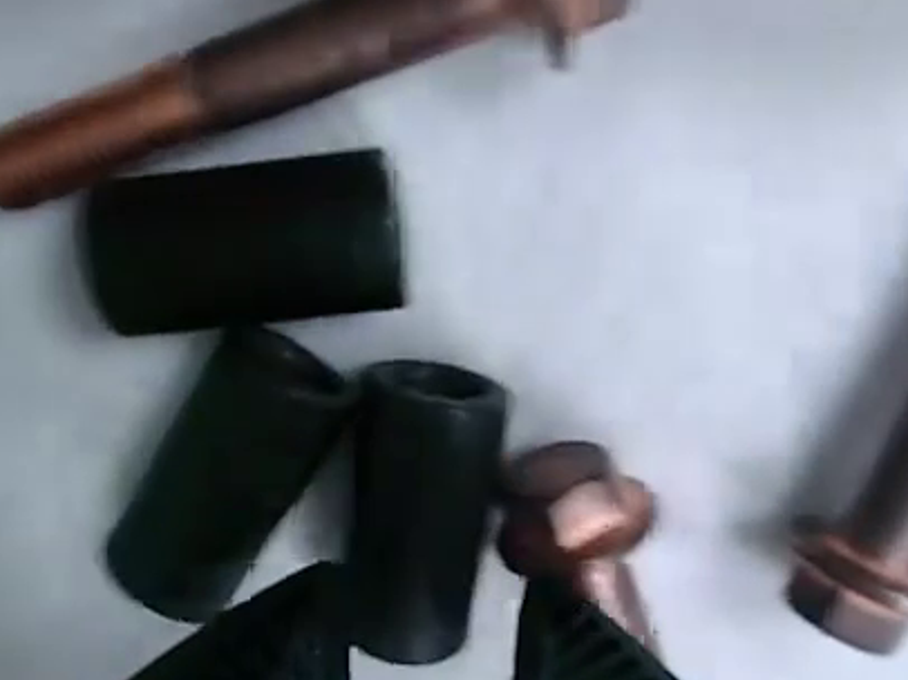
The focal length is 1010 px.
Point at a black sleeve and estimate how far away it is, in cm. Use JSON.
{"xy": [423, 488], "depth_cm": 13.2}
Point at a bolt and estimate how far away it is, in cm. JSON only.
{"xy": [296, 59], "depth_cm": 11.7}
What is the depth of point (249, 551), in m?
0.140
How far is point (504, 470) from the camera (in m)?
0.139
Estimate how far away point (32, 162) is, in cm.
12.5
